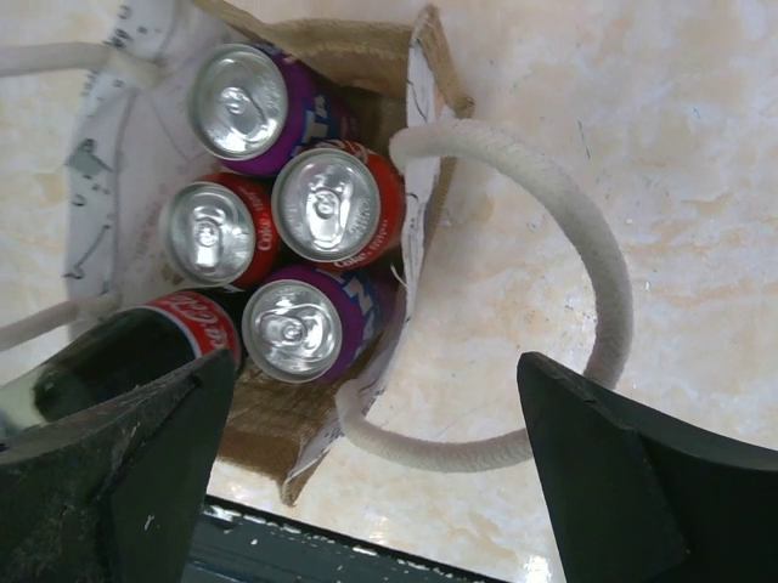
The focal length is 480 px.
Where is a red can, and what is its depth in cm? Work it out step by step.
Location: (216, 230)
Edge pixels: (204, 177), (234, 289)
Size in pixels = √((234 − 204)² + (289 − 177)²) = 116 px
Real size ≈ 5.9 cm
Distance from the camera = focal length × real size ÷ size in pixels = 480 × 5.9 ÷ 116 = 24.4 cm
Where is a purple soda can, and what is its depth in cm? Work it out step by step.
Location: (260, 108)
Edge pixels: (220, 158), (309, 69)
Size in pixels = √((309 − 220)² + (158 − 69)²) = 126 px
Real size ≈ 6.3 cm
Distance from the camera = focal length × real size ÷ size in pixels = 480 × 6.3 ÷ 126 = 24.0 cm
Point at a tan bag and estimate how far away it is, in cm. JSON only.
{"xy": [280, 434], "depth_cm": 23.7}
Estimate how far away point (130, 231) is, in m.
0.249
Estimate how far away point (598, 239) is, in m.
0.116
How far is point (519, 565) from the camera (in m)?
0.363
